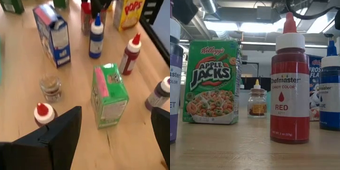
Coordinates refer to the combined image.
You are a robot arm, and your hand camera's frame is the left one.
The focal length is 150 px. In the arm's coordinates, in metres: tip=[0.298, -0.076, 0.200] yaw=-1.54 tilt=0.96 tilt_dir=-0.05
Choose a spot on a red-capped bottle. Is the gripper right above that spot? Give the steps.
Red-capped bottle: pixel (44, 113)
Where the gripper would land: (94, 161)
Error right in the picture ≈ -0.082 m
Error up in the picture ≈ 0.047 m
Picture right, in the arm's axes = (cos(yaw), sin(yaw)) = (cos(-1.54), sin(-1.54)) = (0.031, -1.000)
Picture up, in the arm's axes = (-sin(yaw), cos(yaw)) = (1.000, 0.031)
Move = error right · picture right + error up · picture up = -0.082 · (0.031, -1.000) + 0.047 · (1.000, 0.031) = (0.044, 0.083) m
New position = tip + move = (0.298, -0.076) + (0.044, 0.083) = (0.342, 0.007) m
Distance to move = √(0.044² + 0.083²) = 0.094 m
Lined up (within 0.02 m)? 0.094 ≥ 0.02, so no
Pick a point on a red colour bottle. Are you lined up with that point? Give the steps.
Red colour bottle: pixel (131, 54)
Where the gripper would land: (94, 161)
Error right in the picture ≈ 0.068 m
Error up in the picture ≈ 0.203 m
Picture right, in the arm's axes = (cos(yaw), sin(yaw)) = (cos(-1.54), sin(-1.54)) = (0.031, -1.000)
Picture up, in the arm's axes = (-sin(yaw), cos(yaw)) = (1.000, 0.031)
Move = error right · picture right + error up · picture up = 0.068 · (0.031, -1.000) + 0.203 · (1.000, 0.031) = (0.205, -0.062) m
New position = tip + move = (0.298, -0.076) + (0.205, -0.062) = (0.503, -0.138) m
Distance to move = √(0.205² + (-0.062)²) = 0.214 m
Lined up (within 0.02 m)? 0.214 ≥ 0.02, so no
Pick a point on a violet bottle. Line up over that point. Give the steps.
Violet bottle: pixel (162, 92)
Where the gripper would land: (94, 161)
Error right in the picture ≈ 0.119 m
Error up in the picture ≈ 0.110 m
Picture right, in the arm's axes = (cos(yaw), sin(yaw)) = (cos(-1.54), sin(-1.54)) = (0.031, -1.000)
Picture up, in the arm's axes = (-sin(yaw), cos(yaw)) = (1.000, 0.031)
Move = error right · picture right + error up · picture up = 0.119 · (0.031, -1.000) + 0.110 · (1.000, 0.031) = (0.114, -0.116) m
New position = tip + move = (0.298, -0.076) + (0.114, -0.116) = (0.412, -0.192) m
Distance to move = √(0.114² + (-0.116)²) = 0.163 m
Lined up to begin with (within 0.02 m)? 0.163 ≥ 0.02, so no
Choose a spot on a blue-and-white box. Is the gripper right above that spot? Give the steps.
Blue-and-white box: pixel (53, 35)
Where the gripper would land: (94, 161)
Error right in the picture ≈ -0.095 m
Error up in the picture ≈ 0.205 m
Picture right, in the arm's axes = (cos(yaw), sin(yaw)) = (cos(-1.54), sin(-1.54)) = (0.031, -1.000)
Picture up, in the arm's axes = (-sin(yaw), cos(yaw)) = (1.000, 0.031)
Move = error right · picture right + error up · picture up = -0.095 · (0.031, -1.000) + 0.205 · (1.000, 0.031) = (0.202, 0.101) m
New position = tip + move = (0.298, -0.076) + (0.202, 0.101) = (0.500, 0.025) m
Distance to move = √(0.202² + 0.101²) = 0.226 m
Lined up (within 0.02 m)? 0.226 ≥ 0.02, so no
